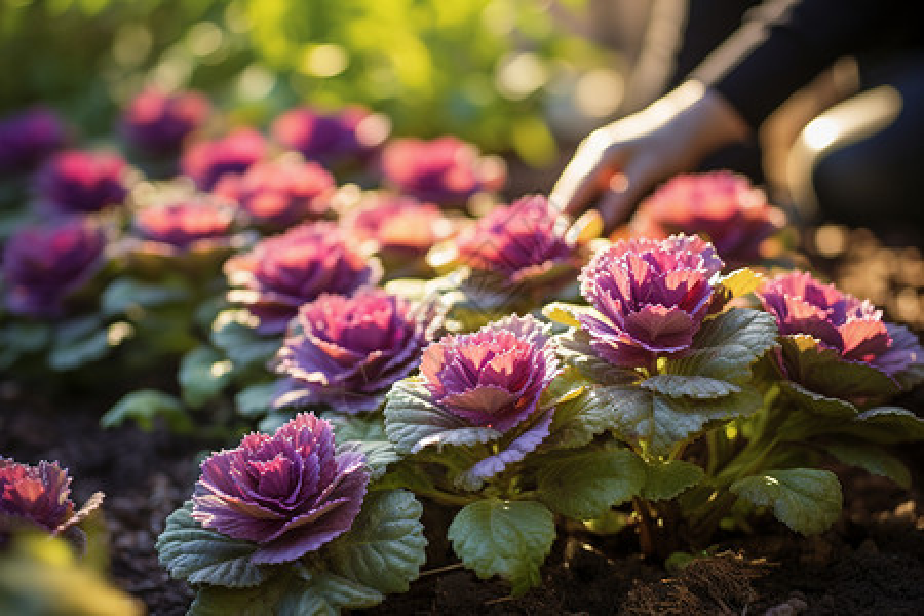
How much distance separates the camera from the ornamental cabbage @ (282,489)?
[a] 55 centimetres [b] 150 centimetres [c] 91 centimetres
c
